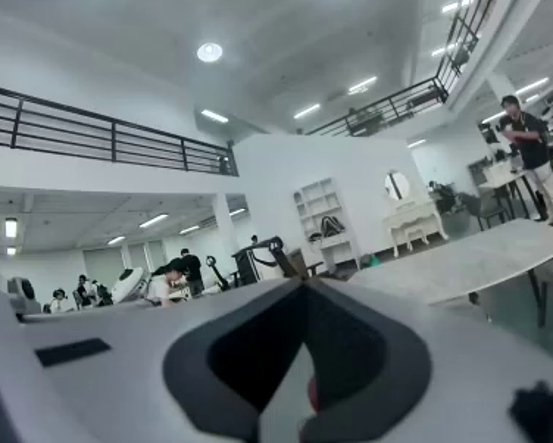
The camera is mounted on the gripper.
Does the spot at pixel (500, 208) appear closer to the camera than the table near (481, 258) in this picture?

No.

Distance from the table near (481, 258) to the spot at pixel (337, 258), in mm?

approx 3626 millimeters

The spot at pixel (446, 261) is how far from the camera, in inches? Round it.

I'd say 40 inches.

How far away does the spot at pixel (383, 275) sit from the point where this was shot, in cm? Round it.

Estimated at 127 centimeters.

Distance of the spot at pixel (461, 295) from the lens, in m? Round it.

It's roughly 0.69 meters from the lens.

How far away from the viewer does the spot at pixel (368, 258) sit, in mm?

The depth is 4059 millimeters.

